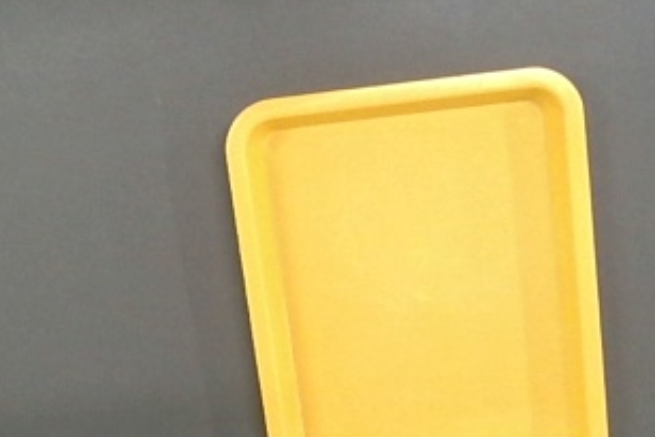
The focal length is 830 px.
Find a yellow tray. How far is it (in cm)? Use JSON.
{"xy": [412, 218], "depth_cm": 64.9}
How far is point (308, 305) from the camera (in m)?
0.660
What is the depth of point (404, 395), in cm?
67.3
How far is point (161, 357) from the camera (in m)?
0.671
